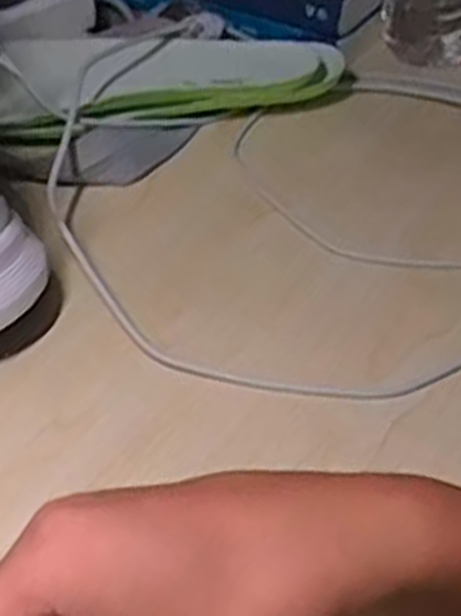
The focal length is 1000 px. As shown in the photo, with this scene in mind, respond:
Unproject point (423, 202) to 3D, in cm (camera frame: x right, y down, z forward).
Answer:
(10.6, -5.8, 54.8)

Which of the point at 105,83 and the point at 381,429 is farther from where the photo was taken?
the point at 105,83

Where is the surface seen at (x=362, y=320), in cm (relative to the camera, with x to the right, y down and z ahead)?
(6.3, 0.6, 47.1)

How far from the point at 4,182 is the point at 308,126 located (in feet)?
0.593

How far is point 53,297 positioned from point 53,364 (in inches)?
1.49

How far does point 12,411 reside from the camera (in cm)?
43.1

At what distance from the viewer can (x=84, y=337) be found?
45.7cm

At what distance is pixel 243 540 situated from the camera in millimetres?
248

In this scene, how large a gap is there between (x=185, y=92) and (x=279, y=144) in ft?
0.205

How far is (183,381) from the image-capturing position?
0.441 meters

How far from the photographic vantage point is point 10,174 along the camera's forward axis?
56.4 centimetres

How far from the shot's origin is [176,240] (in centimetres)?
51.6

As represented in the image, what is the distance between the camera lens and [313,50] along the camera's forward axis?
62.0cm

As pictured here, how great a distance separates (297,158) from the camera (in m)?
0.574

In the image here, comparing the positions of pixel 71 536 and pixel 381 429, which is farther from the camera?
pixel 381 429

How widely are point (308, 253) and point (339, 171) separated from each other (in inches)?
2.90

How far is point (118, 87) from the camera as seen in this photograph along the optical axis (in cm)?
61.3

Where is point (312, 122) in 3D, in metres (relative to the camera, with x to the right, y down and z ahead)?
(0.049, -0.111, 0.600)

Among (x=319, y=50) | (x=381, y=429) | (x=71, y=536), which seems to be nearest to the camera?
(x=71, y=536)

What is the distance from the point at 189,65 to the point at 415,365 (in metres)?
0.272

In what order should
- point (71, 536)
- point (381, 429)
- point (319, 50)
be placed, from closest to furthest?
1. point (71, 536)
2. point (381, 429)
3. point (319, 50)

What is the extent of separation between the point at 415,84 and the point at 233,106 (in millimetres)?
131
